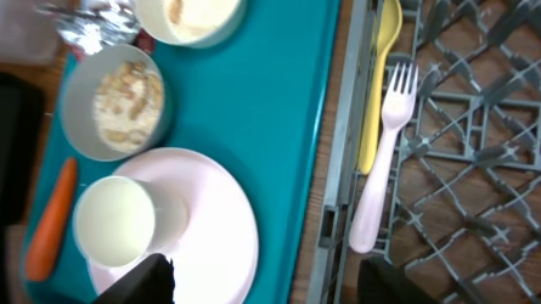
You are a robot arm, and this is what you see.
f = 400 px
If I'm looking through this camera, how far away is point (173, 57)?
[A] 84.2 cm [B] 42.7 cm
B
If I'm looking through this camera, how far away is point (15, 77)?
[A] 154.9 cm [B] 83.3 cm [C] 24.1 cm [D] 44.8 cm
D
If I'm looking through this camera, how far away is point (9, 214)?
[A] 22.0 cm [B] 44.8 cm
B
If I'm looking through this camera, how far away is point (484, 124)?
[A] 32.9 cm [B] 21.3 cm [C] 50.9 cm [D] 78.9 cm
A
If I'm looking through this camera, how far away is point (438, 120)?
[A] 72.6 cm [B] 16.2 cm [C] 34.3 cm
C
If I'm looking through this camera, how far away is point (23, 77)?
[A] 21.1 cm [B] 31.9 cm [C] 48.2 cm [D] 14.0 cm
C
